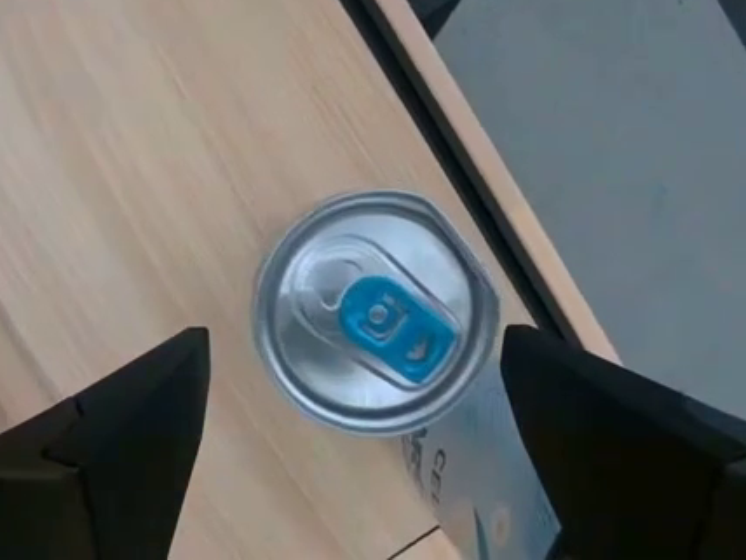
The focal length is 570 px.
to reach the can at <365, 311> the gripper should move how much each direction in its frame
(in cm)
right: 0.1 cm; up: 0.3 cm; forward: 0.9 cm
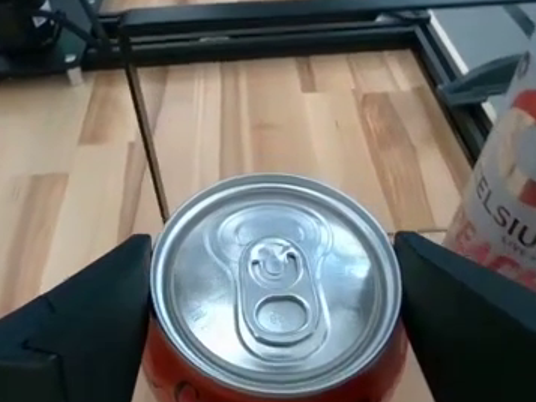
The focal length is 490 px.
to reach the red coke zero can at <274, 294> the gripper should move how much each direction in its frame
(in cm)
left: 0.3 cm; down: 0.2 cm; back: 1.4 cm
